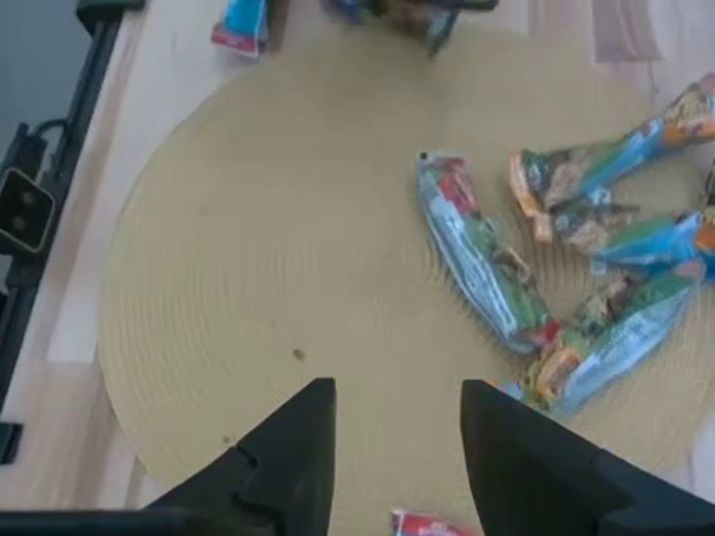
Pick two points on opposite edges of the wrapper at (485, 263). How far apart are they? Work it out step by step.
True size ≈ 13.0 cm
Opposite edges: (421, 157), (536, 346)
Size in the image = √((536 − 421)² + (346 − 157)²) = 221 px
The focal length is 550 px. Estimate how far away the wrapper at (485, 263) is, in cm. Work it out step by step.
Distance = focal length × true size ÷ size in the image = 550 × 13.0 ÷ 221 = 32.4 cm
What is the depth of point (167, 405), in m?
0.32
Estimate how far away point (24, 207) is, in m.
0.35
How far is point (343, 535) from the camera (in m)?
0.28
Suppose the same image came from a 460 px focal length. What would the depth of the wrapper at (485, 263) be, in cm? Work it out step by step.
Distance = focal length × true size ÷ size in the image = 460 × 13.0 ÷ 221 = 27.1 cm
